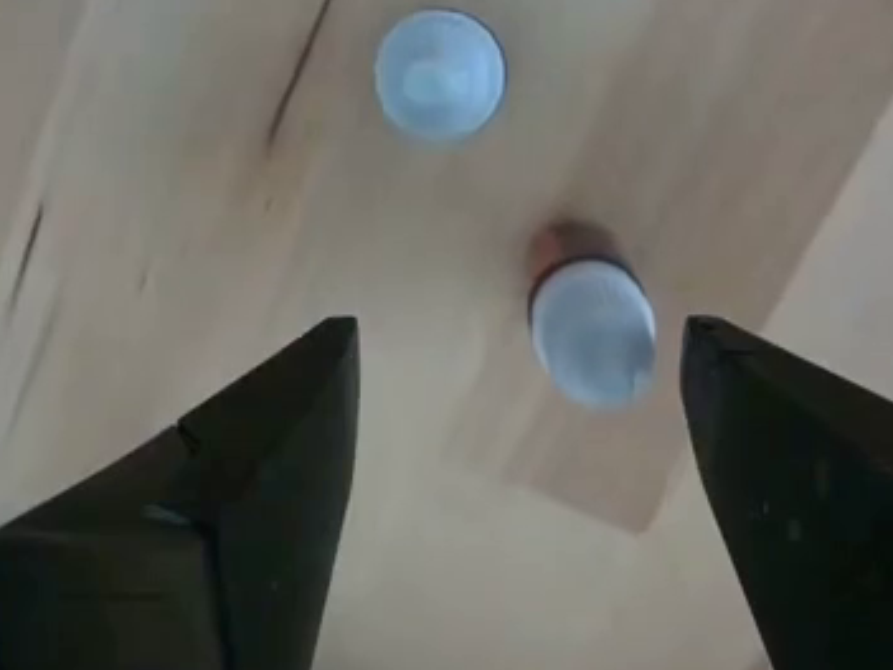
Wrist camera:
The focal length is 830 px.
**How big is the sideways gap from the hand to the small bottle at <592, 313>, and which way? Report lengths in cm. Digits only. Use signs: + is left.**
-0.8

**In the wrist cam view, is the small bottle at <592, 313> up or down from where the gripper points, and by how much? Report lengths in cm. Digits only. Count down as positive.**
-0.4

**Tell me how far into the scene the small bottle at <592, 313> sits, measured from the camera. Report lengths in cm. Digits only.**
11.3

